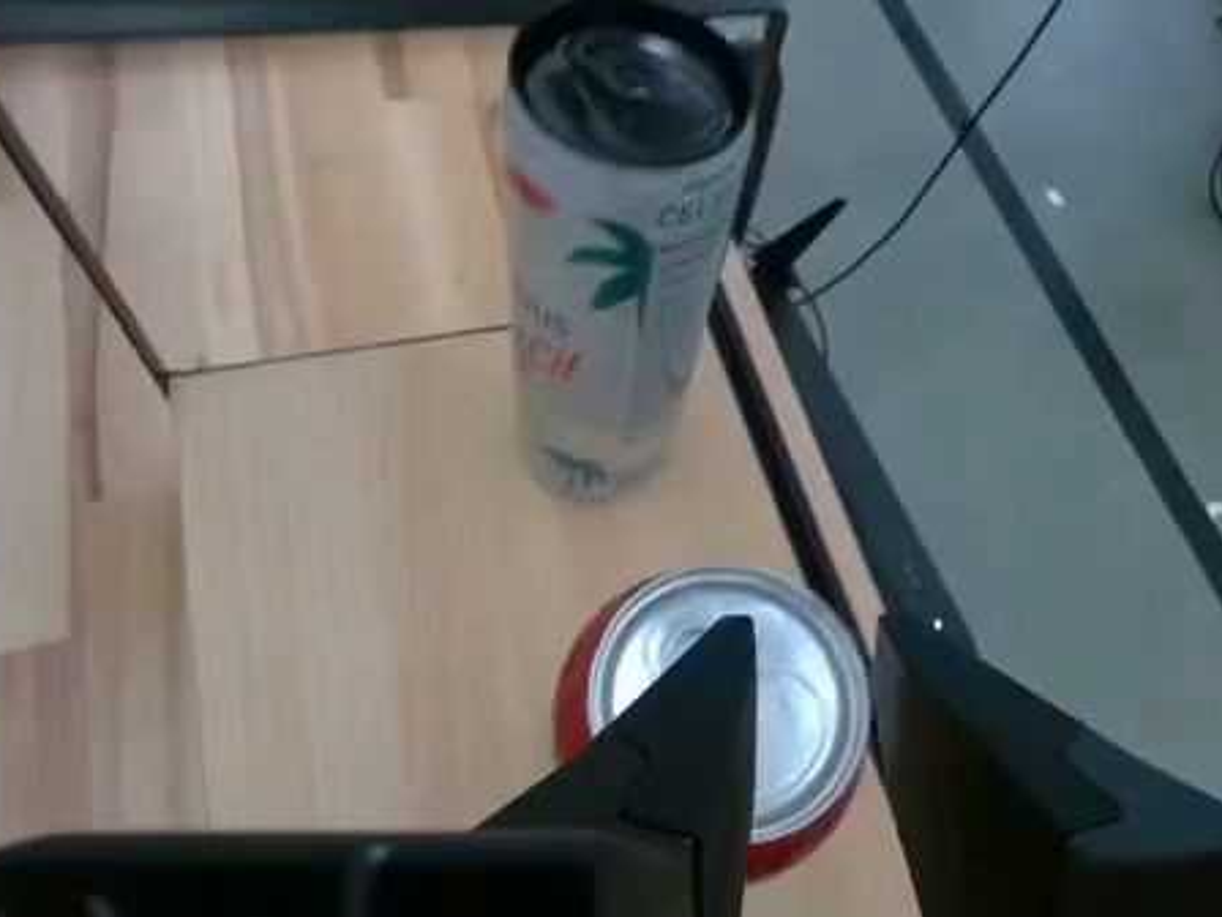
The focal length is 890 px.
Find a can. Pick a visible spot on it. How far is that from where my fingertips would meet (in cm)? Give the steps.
Where the fingertips would meet: pixel (826, 649), depth ~ 10.9 cm
Can: pixel (628, 105), depth ~ 19.6 cm
Ahead = object depth - fingertip depth = 19.6 - 10.9 = 8.7 cm
Right of the fingertips ~ -3.5 cm
Down from the fingertips ~ -10.6 cm
Straight-line distance = sqrt(ahead**2 + right**2 + down**2) = sqrt(8.7**2 + (-3.5)**2 + (-10.6)**2) = 14.2 cm
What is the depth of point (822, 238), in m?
1.67
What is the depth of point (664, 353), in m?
0.25
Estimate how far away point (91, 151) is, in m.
0.41
